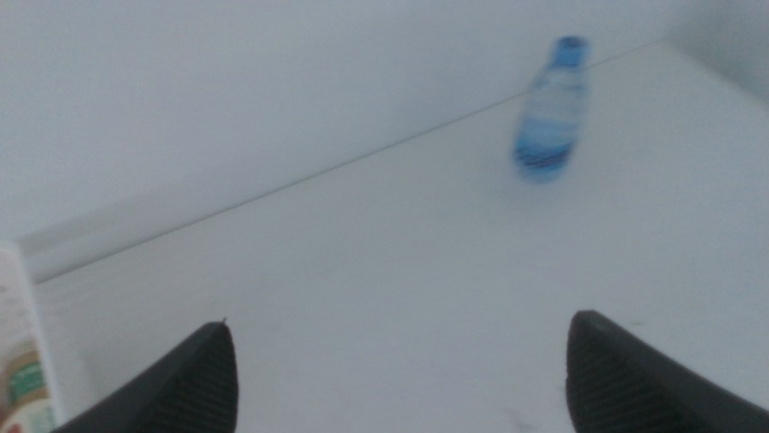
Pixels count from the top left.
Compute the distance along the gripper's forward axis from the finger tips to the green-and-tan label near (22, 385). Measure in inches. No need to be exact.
Approx. 10 inches.
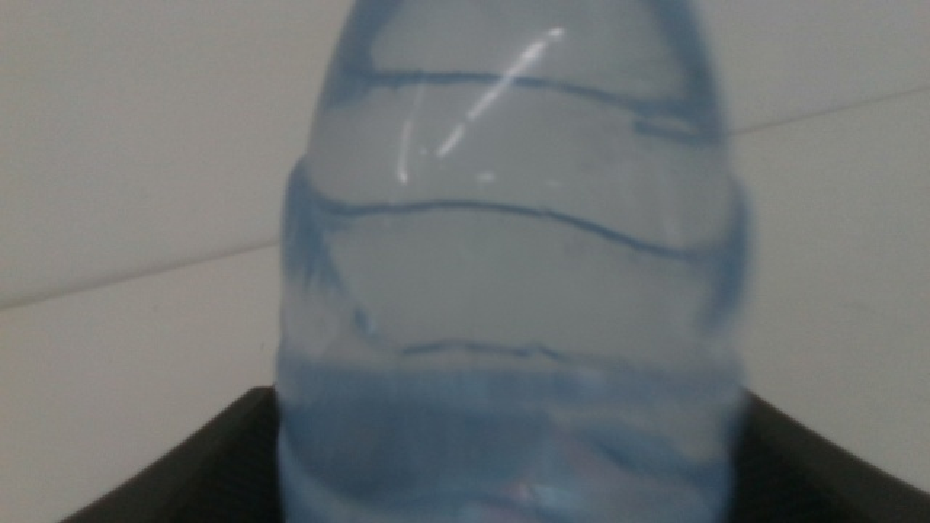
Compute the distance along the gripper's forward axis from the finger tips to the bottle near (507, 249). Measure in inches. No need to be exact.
Approx. 7 inches.
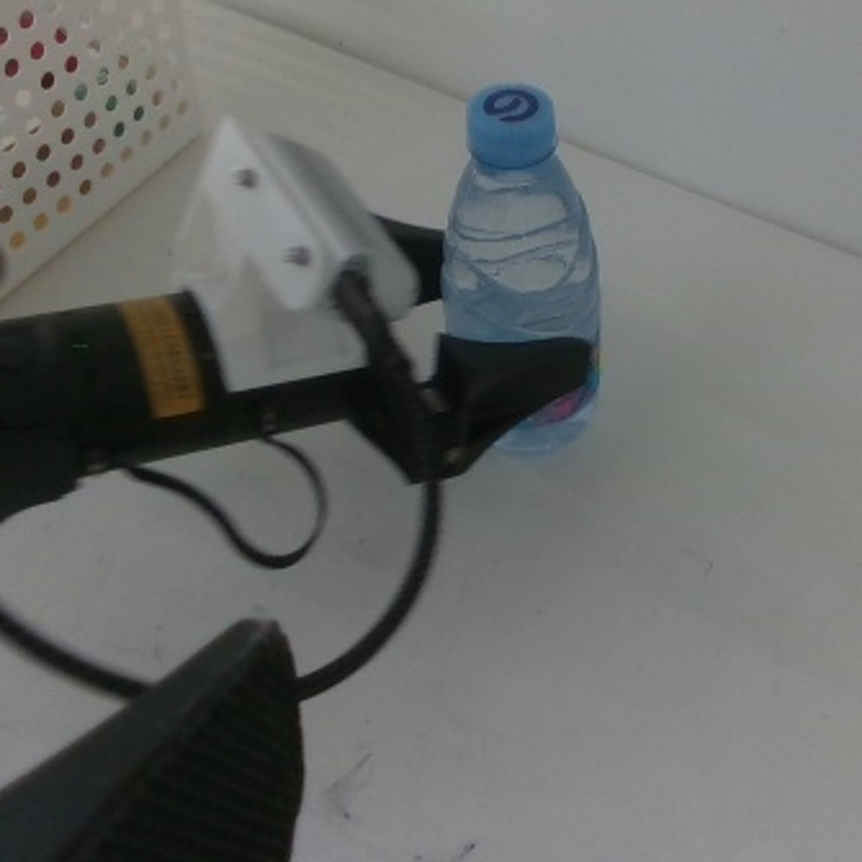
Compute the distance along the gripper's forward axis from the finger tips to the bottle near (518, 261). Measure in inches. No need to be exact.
Approx. 13 inches.
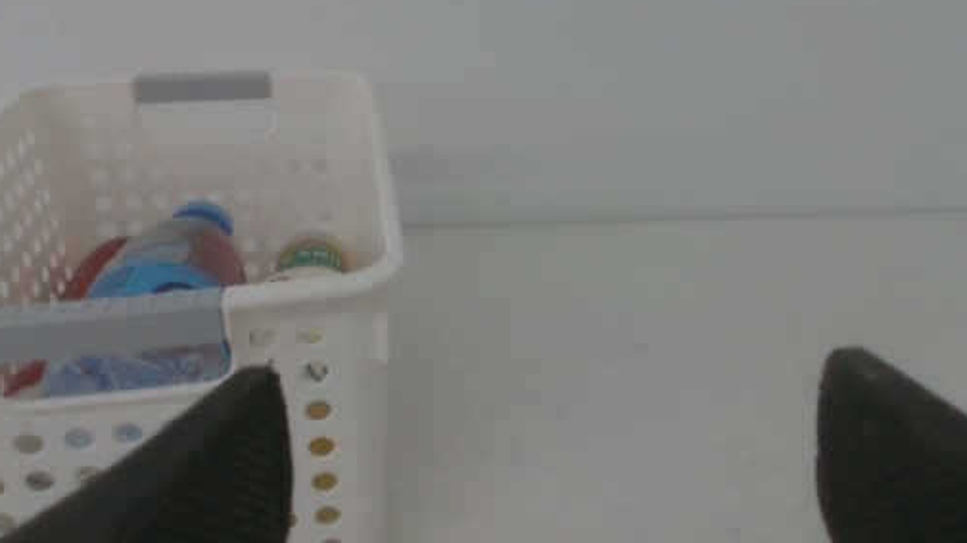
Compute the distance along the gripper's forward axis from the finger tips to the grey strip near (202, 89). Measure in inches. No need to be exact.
Approx. 15 inches.
